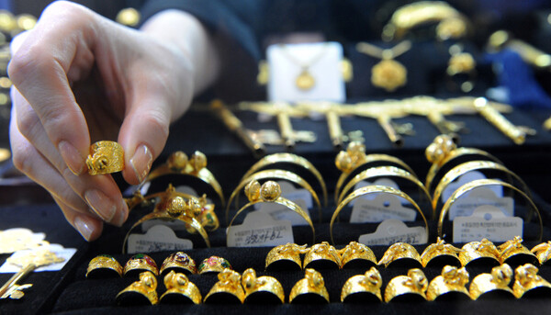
### Depth estimate for the white price tag @ (487, 226), please.
39.5 centimeters

### Before I go further, how long is the white price tag @ (487, 226)?
4.0 centimeters

### Jaw opening for the gold necklace @ (387, 65)?
5.1 centimeters

### Longest visible extent of the paper tag on bracelet @ (395, 234)?
4.0 centimeters

### Any idea how wide the gold bracelet @ (480, 185) is?
5.2 centimeters

